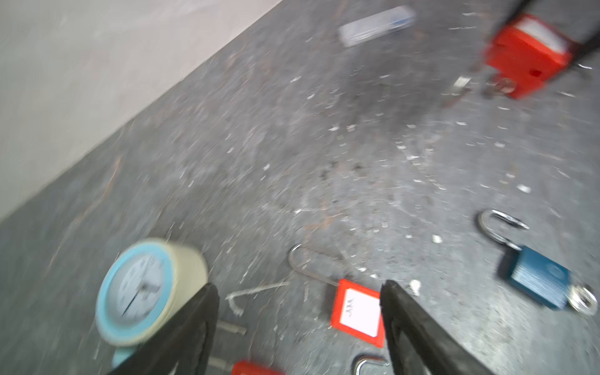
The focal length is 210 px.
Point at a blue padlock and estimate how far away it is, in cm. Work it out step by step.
Location: (536, 275)
Opposite edges: (514, 286), (544, 256)
Size in pixels = √((544 − 514)² + (286 − 256)²) = 42 px
Real size ≈ 3.8 cm
Distance = focal length × real size ÷ size in pixels = 210 × 3.8 ÷ 42 = 19.0 cm
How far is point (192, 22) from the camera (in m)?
0.417
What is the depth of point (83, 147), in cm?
37.4
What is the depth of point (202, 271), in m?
0.235
